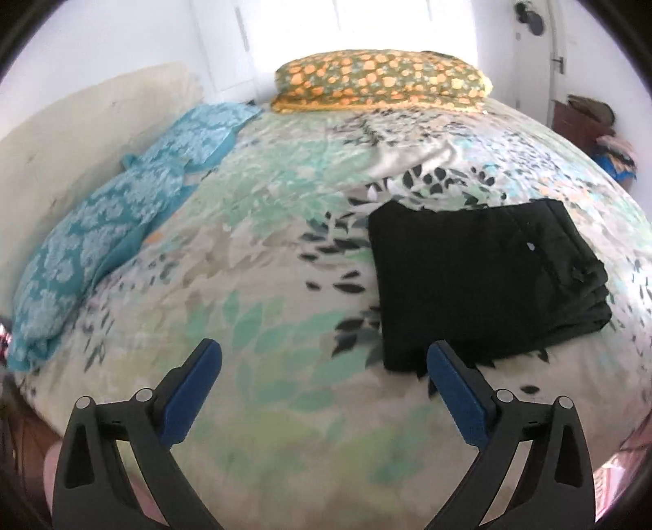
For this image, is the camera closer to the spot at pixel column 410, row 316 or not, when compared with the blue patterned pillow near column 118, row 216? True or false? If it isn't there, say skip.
True.
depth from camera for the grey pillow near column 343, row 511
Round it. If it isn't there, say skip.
skip
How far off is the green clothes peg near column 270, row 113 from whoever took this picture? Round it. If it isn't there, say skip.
skip
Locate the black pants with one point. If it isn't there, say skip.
column 481, row 281
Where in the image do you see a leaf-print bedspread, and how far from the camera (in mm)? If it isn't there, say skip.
column 285, row 245, 383mm
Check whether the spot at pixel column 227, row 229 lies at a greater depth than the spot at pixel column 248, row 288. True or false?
True.
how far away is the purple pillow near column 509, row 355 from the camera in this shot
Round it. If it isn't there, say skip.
skip
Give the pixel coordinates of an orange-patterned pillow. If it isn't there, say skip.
column 379, row 82
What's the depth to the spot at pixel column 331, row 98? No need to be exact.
About 862mm.
